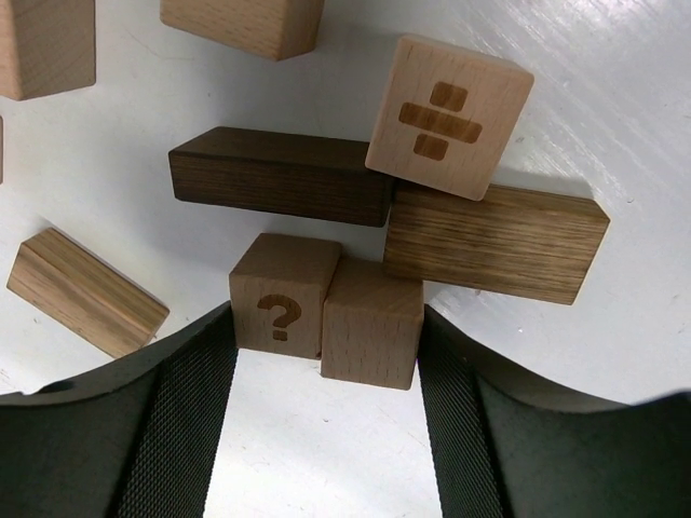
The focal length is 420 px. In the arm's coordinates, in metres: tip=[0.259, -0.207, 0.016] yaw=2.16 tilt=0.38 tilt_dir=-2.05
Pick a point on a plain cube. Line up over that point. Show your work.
Plain cube: at (373, 310)
Going straight down, the gripper lands at: (327, 311)
Error right in the picture ≈ 0.019 m
Error up in the picture ≈ 0.017 m
Picture right, in the arm's axes = (cos(yaw), sin(yaw)) = (cos(2.16), sin(2.16)) = (-0.556, 0.831)
Picture up, in the arm's axes = (-sin(yaw), cos(yaw)) = (-0.831, -0.556)
Move = error right · picture right + error up · picture up = 0.019 · (-0.556, 0.831) + 0.017 · (-0.831, -0.556) = (-0.025, 0.006) m
Target = tip + move = (0.259, -0.207) + (-0.025, 0.006) = (0.234, -0.201) m
Distance to move = √((-0.025)² + 0.006²) = 0.026 m
Already lined up (within 0.02 m)? 0.026 ≥ 0.02, so no
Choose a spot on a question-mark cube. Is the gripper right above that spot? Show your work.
Question-mark cube: at (282, 277)
Going straight down, the gripper lands at: (327, 311)
Error right in the picture ≈ -0.009 m
Error up in the picture ≈ 0.022 m
Picture right, in the arm's axes = (cos(yaw), sin(yaw)) = (cos(2.16), sin(2.16)) = (-0.556, 0.831)
Picture up, in the arm's axes = (-sin(yaw), cos(yaw)) = (-0.831, -0.556)
Move = error right · picture right + error up · picture up = -0.009 · (-0.556, 0.831) + 0.022 · (-0.831, -0.556) = (-0.013, -0.020) m
Target = tip + move = (0.259, -0.207) + (-0.013, -0.020) = (0.246, -0.227) m
Distance to move = √((-0.013)² + (-0.020)²) = 0.024 m
Lined up (within 0.02 m)? 0.024 ≥ 0.02, so no
